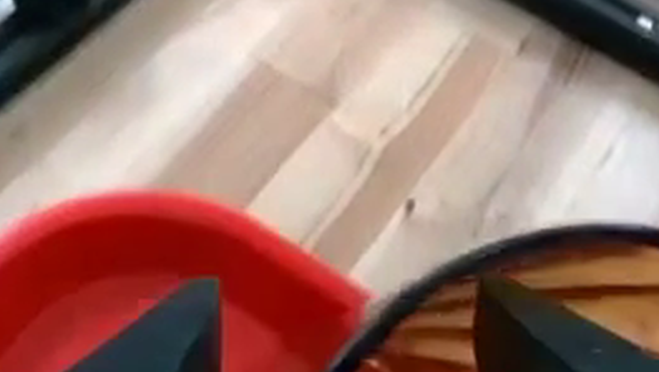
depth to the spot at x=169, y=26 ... 0.334 metres
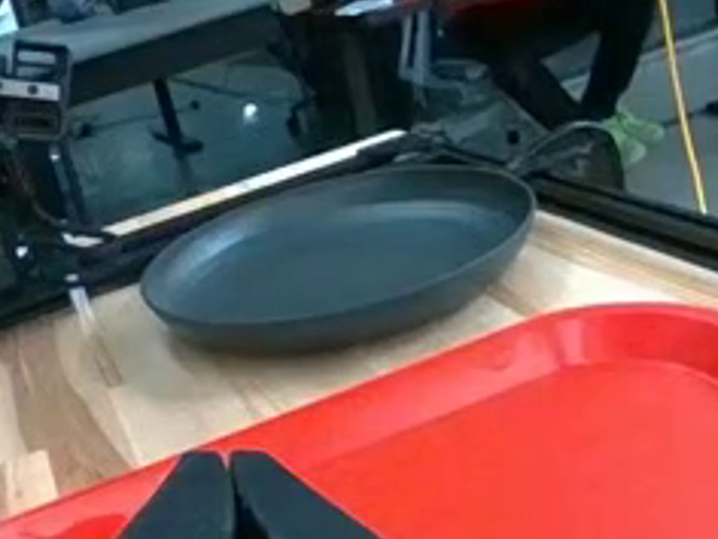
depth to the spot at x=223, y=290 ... 0.673 metres
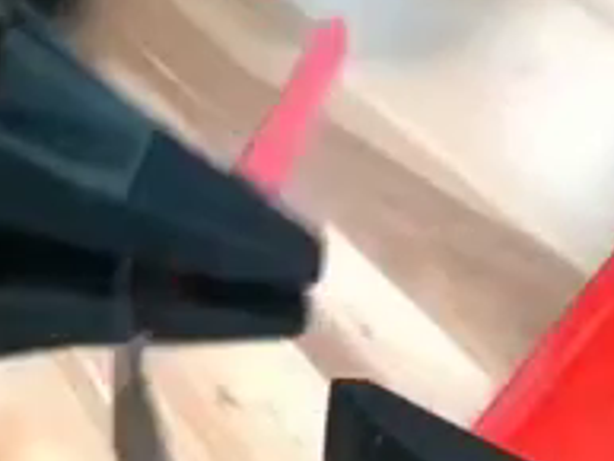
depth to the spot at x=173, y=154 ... 0.186 metres
